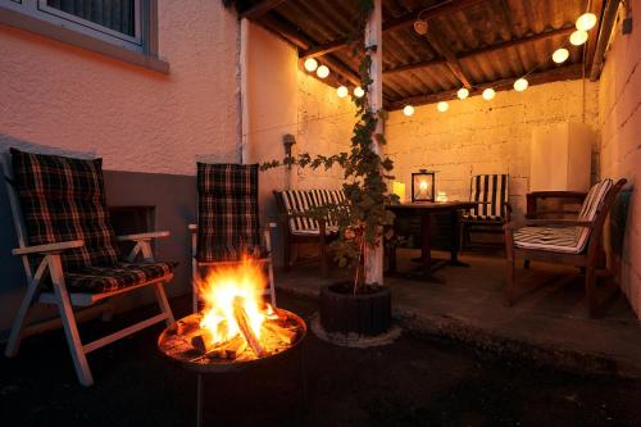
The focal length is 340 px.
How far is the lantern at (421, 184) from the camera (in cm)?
398.4
